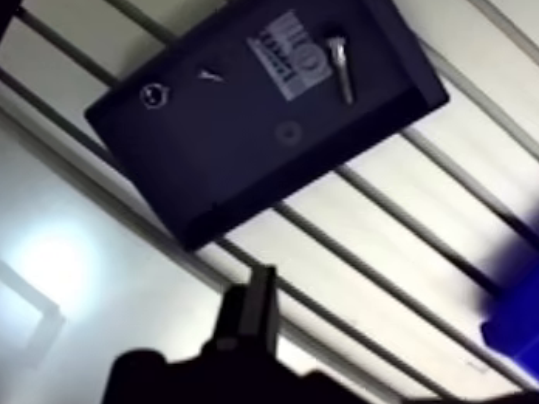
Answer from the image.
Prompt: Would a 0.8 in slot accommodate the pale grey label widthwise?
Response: no

